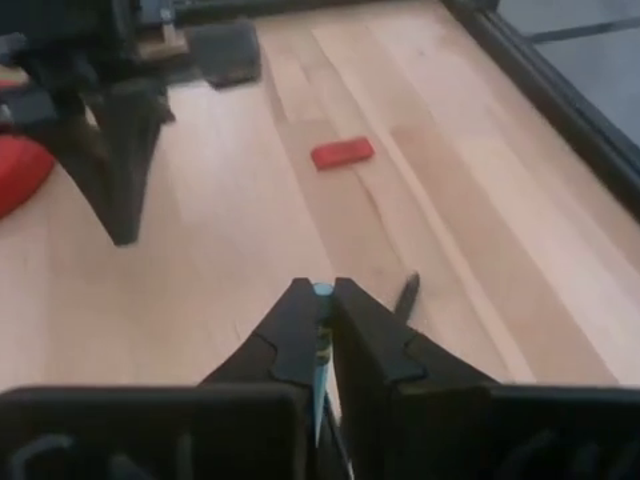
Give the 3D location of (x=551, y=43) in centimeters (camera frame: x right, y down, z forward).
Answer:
(108.1, -92.6, 214.6)

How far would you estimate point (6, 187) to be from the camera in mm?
289

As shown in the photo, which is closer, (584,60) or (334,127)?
(334,127)

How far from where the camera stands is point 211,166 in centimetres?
34.5

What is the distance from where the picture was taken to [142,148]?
22.4 centimetres

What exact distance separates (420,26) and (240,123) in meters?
0.249

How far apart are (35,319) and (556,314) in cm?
34.2

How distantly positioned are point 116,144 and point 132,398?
0.207m

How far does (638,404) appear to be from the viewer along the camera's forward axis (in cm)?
3.8

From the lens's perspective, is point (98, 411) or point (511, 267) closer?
point (98, 411)

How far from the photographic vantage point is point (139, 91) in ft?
0.688

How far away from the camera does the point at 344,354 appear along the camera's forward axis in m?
0.087

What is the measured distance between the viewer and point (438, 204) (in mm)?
347

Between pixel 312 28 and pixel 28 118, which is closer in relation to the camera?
pixel 28 118

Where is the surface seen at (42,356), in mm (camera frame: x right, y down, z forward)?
(-169, 71, 247)

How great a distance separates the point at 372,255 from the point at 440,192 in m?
0.085

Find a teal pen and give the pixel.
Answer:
[323,290]

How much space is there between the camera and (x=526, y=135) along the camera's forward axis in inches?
15.85
